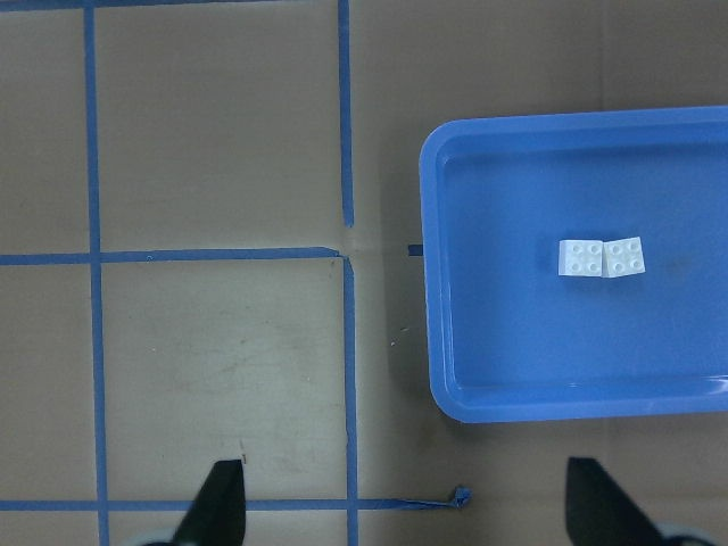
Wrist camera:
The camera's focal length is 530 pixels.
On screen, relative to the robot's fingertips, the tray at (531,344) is higher.
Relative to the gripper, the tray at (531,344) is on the right.
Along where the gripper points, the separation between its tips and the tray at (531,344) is 328 mm.
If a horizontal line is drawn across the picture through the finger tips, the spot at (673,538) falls below it.
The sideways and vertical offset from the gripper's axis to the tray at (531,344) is 141 mm right and 42 mm down.
